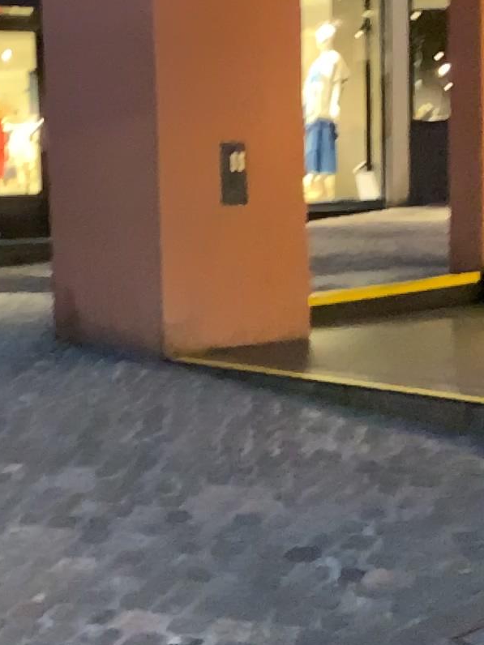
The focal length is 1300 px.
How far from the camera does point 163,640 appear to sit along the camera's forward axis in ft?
9.99

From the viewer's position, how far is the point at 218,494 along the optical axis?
4.06 m

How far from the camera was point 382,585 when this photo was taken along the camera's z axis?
10.9 feet

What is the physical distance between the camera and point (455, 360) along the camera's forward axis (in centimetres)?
494

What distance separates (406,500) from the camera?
12.9 ft
